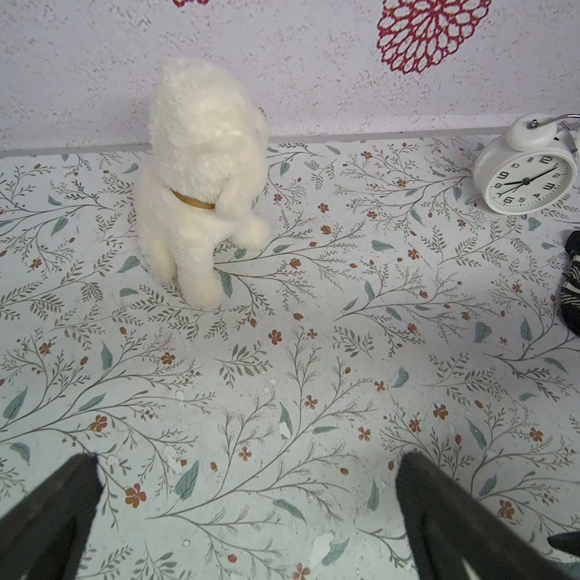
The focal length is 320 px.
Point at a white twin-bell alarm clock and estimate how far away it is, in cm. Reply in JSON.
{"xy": [525, 170], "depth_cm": 43.8}
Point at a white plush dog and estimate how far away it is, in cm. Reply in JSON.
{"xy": [202, 182], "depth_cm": 27.5}
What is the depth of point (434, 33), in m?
0.478
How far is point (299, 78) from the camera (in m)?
0.500
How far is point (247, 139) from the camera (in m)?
0.264
